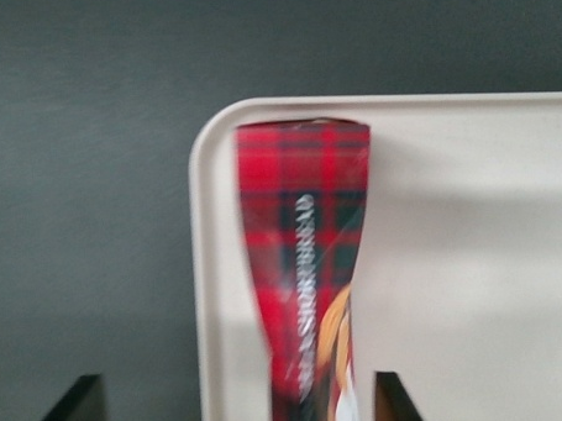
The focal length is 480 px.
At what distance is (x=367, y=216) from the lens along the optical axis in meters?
0.24

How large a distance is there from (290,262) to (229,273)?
11.6 centimetres

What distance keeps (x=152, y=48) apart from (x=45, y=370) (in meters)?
0.18

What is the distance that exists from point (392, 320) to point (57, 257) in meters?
0.18

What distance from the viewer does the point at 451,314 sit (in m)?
0.25

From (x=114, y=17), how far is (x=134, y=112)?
0.154 feet

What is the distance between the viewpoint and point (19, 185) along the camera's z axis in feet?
0.80

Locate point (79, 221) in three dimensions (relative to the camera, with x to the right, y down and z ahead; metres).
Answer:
(-0.105, 0.006, 0.246)

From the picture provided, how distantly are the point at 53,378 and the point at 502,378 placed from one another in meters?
0.24

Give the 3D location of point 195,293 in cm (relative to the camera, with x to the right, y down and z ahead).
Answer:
(-4.5, 4.3, 24.8)

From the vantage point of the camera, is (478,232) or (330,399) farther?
(478,232)

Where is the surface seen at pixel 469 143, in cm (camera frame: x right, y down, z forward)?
(9.3, -3.3, 23.9)

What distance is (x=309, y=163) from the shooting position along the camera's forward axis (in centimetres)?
13.5

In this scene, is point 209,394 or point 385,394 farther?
point 209,394

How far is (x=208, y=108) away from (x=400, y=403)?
16.9 centimetres

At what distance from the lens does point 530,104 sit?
23.6cm

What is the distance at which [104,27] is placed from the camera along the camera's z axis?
0.24m

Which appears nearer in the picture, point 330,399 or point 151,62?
point 330,399

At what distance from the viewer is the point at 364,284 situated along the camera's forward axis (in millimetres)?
248

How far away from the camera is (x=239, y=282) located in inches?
9.81

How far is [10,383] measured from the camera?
0.26 m
